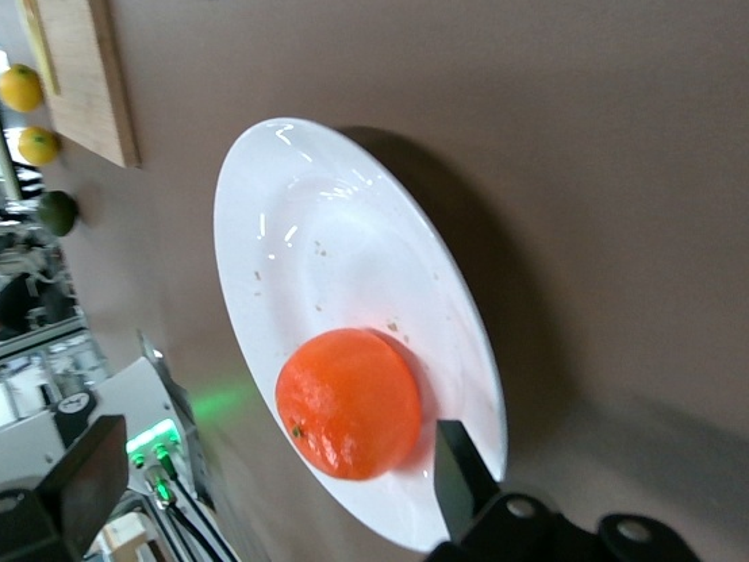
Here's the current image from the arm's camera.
(1) Jaw opening for the orange near (345, 392)? (Unit: cm) A rough figure will do. Format: JSON
Solution: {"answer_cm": 6}
(2) For my depth test, please say which of the plate near (326, 245) and the orange near (345, 392) is the farther object. Format: JSON
Solution: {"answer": "plate"}
